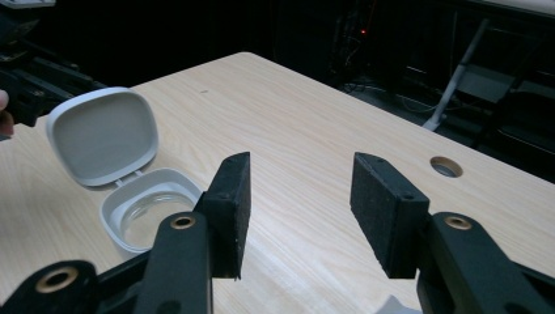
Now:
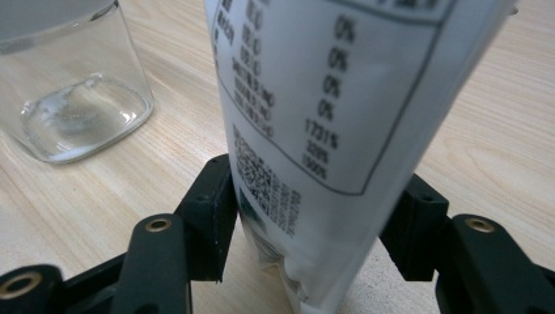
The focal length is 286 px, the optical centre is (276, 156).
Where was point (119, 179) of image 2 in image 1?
out of view
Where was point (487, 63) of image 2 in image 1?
hidden
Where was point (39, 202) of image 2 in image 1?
out of view
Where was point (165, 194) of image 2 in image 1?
out of view
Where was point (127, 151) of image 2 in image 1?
hidden
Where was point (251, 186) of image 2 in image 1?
out of view
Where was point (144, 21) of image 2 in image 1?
[203, 175]
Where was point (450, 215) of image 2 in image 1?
on the gripper
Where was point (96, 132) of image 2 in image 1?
hidden
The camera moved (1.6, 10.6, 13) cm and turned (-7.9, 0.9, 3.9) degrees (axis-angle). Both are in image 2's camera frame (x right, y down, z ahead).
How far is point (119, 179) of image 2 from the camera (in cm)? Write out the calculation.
Match in image 1: out of view, so can't triangulate
Depth by eye ≈ 14.8 cm
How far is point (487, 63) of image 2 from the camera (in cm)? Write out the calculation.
Match in image 1: hidden, so can't triangulate
Depth by eye ≈ 23.7 cm
